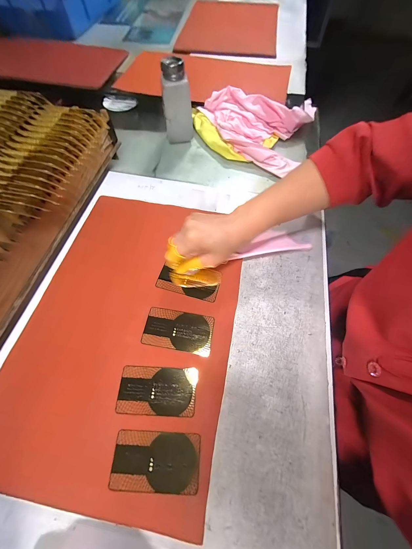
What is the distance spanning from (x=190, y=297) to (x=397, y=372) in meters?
0.22

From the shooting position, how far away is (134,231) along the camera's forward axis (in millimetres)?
397

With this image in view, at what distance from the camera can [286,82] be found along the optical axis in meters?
0.62

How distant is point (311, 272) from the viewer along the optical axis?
33.8 cm

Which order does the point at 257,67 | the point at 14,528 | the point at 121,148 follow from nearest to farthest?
the point at 14,528 < the point at 121,148 < the point at 257,67

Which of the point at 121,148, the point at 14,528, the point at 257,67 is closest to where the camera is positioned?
the point at 14,528

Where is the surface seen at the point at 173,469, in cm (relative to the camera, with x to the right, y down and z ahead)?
(-3.2, 19.1, 22.3)

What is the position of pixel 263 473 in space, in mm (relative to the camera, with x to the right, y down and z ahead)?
(58, 201, 230)

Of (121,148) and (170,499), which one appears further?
(121,148)

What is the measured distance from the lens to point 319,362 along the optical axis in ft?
0.92

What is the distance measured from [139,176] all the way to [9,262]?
0.847 feet

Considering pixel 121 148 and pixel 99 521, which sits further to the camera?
pixel 121 148

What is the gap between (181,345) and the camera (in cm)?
28.1

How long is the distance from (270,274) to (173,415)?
0.22 m

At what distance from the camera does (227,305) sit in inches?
11.82

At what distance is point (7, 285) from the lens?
277mm

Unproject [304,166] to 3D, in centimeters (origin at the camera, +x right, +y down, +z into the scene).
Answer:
(13.0, -14.3, 30.1)

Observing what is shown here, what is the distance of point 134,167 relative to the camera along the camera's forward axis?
0.45m

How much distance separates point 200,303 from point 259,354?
9.7 centimetres

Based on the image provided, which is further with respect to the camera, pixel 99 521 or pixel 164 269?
pixel 164 269

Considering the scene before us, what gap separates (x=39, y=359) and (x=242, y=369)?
26.3 centimetres

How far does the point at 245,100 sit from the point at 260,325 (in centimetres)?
48.0

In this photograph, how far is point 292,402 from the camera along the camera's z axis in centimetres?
25.9
